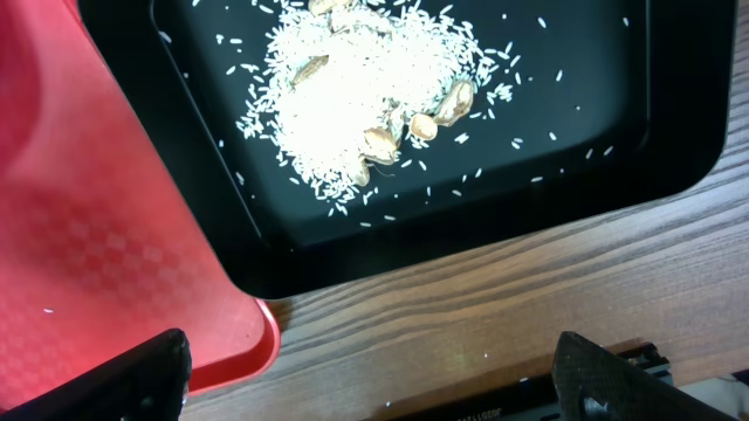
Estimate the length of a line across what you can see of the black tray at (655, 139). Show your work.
Actual size ≈ 27.8 cm
Edges: (157, 149), (722, 149)
Size in the image = 722 - 157 = 565 px
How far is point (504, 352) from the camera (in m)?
0.296
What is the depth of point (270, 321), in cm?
26.5
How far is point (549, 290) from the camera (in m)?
0.270
